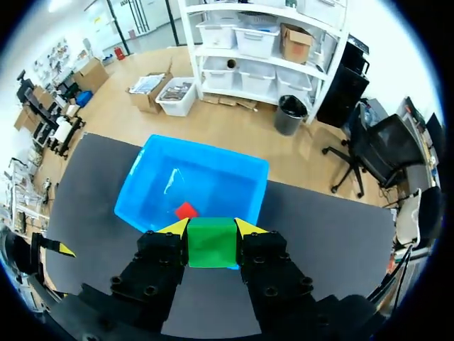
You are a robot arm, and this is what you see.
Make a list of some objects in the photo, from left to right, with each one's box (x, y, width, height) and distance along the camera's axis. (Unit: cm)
blue plastic bin: [114, 135, 155, 97]; 30.5 cm
cardboard box: [126, 68, 47, 46]; 125.2 cm
white plastic bin: [155, 77, 41, 40]; 123.9 cm
red block: [175, 202, 24, 18]; 24.0 cm
white shelf: [195, 45, 132, 35]; 80.3 cm
white plastic bin: [202, 57, 33, 33]; 106.1 cm
white shelf: [202, 74, 76, 31]; 122.3 cm
white plastic bin: [239, 60, 37, 34]; 103.1 cm
black trash can: [275, 95, 32, 41]; 108.0 cm
white plastic bin: [277, 67, 35, 36]; 100.2 cm

